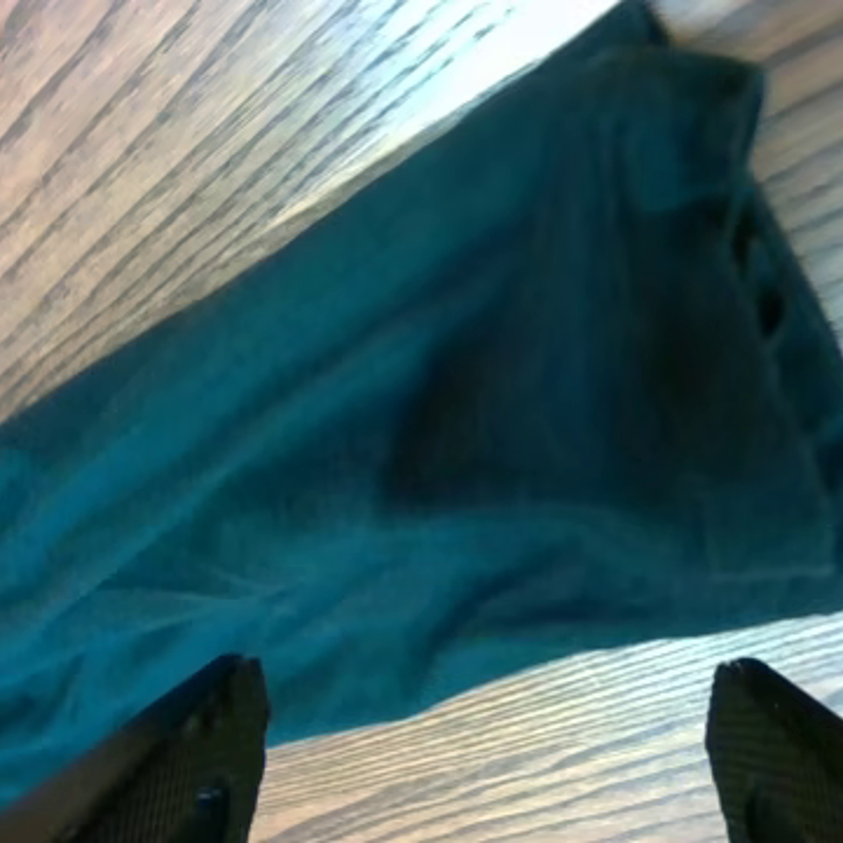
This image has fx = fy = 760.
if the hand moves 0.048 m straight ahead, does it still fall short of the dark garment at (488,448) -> yes
